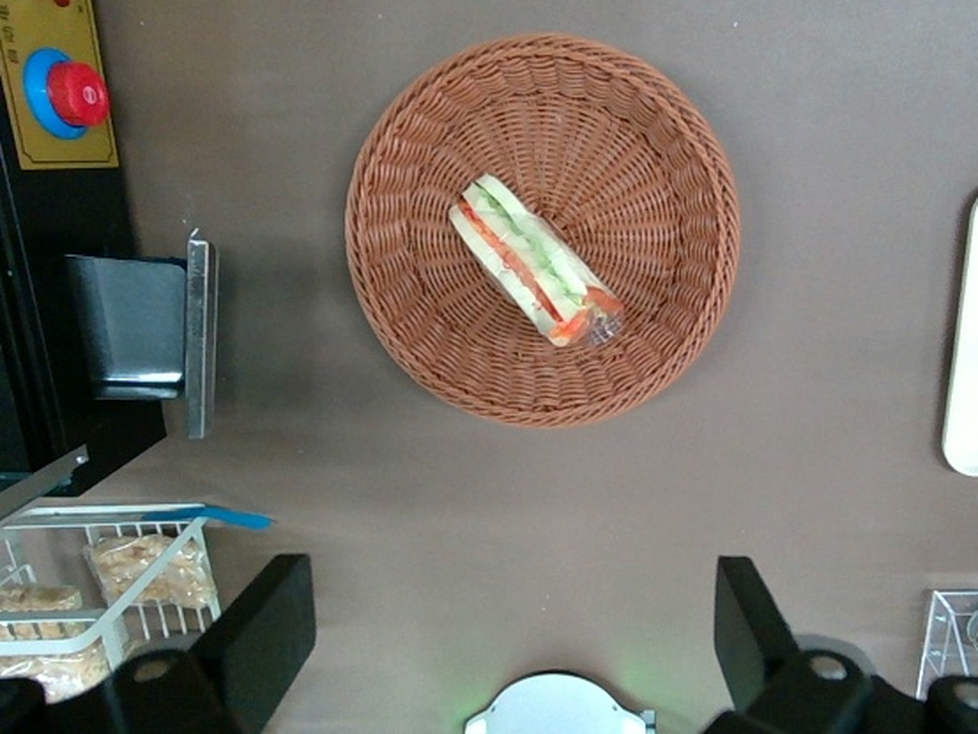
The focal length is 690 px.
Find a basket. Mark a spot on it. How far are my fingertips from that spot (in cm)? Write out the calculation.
Where the fingertips would meet: pixel (519, 566), depth ≈ 16.3 cm
Basket: pixel (409, 179), depth ≈ 53.7 cm
Ahead = object depth - fingertip depth = 53.7 - 16.3 = 37.4 cm
Right of the fingertips ≈ -11.4 cm
Down from the fingertips ≈ -18.4 cm
Total distance = sqrt(ahead^2 + right^2 + down^2) = sqrt(37.4^2 + (-11.4)^2 + (-18.4)^2) = 43.2 cm
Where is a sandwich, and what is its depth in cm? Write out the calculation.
Location: (533, 260)
Opposite edges: (506, 292), (561, 242)
Apparent size = sqrt((561 - 506)^2 + (292 - 242)^2) = 74 px
Physical size ≈ 5.1 cm
Depth = focal length * physical size / apparent size = 690 * 5.1 / 74 = 47.6 cm
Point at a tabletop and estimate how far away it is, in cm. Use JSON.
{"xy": [849, 73], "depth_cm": 52.1}
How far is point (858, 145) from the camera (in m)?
0.54
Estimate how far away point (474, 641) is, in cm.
69.6
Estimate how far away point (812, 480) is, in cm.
63.1
